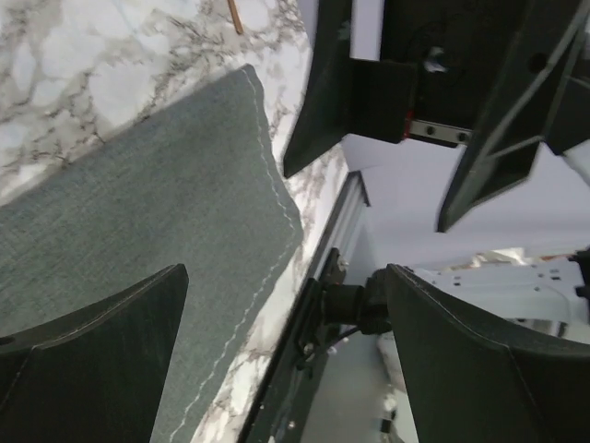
(1) Estimate the true distance between the spot at <159, 299> and the spot at <252, 44>.
Solution: 399 millimeters
(2) Less than 50 millimeters between the lens and the spot at <55, 362>?
Solution: No
(3) Tell me the distance from the viewpoint to the spot at <17, 197>.
Solution: 210 millimeters
(4) Which is farther from the spot the photo was taken from, the spot at <159, 299> or the spot at <253, 377>?
Solution: The spot at <253, 377>
(5) The spot at <341, 257>: more than 1200 millimeters from the lens or not?
Solution: No
(6) Depth estimate for the spot at <252, 44>, please.
Solution: 436 millimeters
